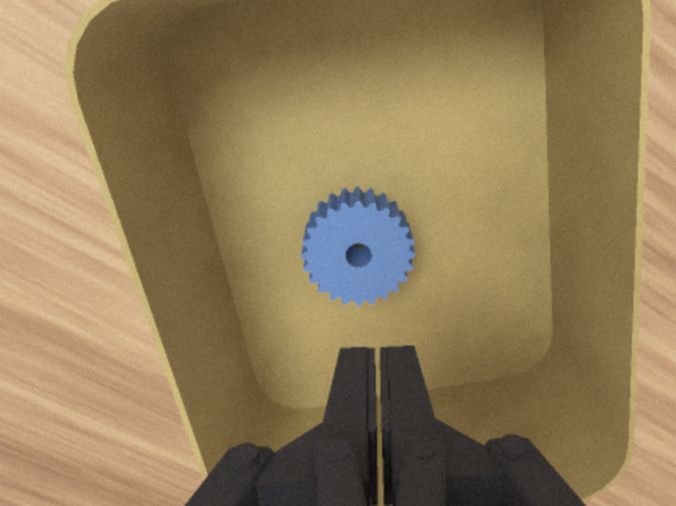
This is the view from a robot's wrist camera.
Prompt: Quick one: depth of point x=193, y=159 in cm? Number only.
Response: 22.7

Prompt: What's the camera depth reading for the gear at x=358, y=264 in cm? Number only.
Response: 22.8

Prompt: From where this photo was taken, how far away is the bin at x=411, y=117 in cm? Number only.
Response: 21.9

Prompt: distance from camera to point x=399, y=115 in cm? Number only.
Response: 21.9

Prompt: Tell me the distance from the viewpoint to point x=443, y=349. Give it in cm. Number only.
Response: 26.5

